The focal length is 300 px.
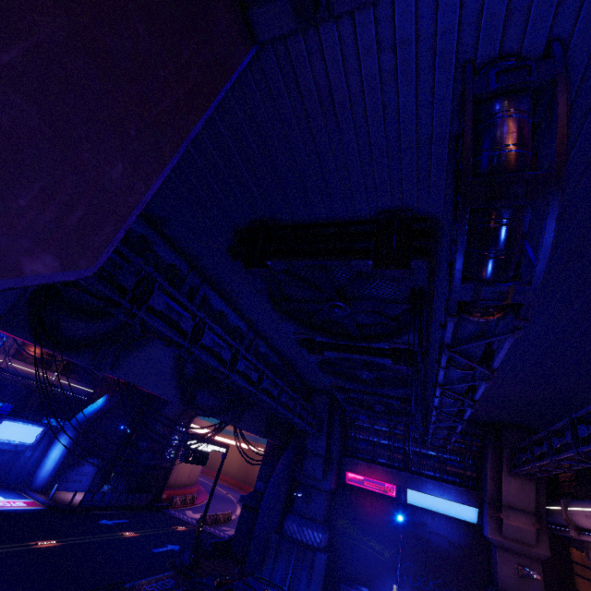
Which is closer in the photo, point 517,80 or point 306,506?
point 517,80

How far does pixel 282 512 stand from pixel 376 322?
20.6 meters

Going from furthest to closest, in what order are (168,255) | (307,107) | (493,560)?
(493,560) > (168,255) > (307,107)

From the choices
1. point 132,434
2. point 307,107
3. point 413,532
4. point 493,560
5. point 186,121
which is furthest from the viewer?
point 132,434

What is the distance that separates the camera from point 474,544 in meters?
20.0

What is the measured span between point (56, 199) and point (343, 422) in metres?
25.5

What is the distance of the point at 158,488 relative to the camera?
32.4m

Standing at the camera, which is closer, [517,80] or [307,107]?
[517,80]

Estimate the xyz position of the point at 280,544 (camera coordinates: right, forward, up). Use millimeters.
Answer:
(-1055, 20453, -17225)

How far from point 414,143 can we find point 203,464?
2222 centimetres

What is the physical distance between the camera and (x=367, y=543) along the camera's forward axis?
2184 centimetres

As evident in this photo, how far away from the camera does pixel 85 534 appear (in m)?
19.8

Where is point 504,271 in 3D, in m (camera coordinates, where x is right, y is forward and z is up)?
(2.99, 4.22, 0.35)

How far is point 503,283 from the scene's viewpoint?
13.9 ft

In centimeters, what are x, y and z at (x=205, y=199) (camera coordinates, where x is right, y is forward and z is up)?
(-244, 802, 262)

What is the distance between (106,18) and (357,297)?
307 inches

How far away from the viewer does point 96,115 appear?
2344 millimetres

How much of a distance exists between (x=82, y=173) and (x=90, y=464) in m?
36.4

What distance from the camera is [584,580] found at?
16516 mm

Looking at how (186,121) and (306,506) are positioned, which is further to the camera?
(306,506)

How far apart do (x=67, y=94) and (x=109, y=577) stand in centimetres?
2259

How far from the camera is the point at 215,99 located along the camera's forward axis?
3604mm

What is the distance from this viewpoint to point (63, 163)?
2.14 m
